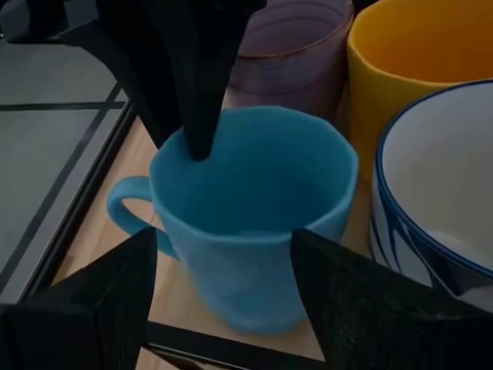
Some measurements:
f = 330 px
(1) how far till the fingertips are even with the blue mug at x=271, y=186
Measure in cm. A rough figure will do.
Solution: Approx. 7 cm
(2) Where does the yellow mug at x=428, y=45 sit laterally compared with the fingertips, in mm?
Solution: 128 mm right
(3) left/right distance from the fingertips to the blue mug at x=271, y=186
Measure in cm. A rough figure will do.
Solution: 3 cm right
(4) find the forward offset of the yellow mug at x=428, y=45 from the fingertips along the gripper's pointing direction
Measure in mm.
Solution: Approx. 121 mm
